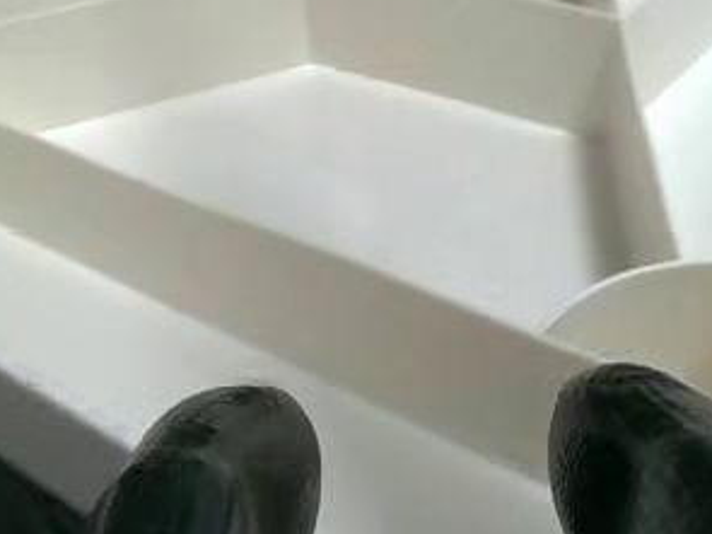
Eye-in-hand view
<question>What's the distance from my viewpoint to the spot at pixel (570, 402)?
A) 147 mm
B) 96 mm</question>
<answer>B)</answer>
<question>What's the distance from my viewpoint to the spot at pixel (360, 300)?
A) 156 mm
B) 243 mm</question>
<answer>A)</answer>
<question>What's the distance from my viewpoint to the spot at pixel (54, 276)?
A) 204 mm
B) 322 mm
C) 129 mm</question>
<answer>A)</answer>
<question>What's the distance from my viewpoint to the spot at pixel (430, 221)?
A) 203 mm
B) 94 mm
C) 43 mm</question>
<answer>A)</answer>
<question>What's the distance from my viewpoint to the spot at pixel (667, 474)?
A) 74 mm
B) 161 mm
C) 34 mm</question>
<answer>A)</answer>
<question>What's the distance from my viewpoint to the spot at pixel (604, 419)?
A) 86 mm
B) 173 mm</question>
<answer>A)</answer>
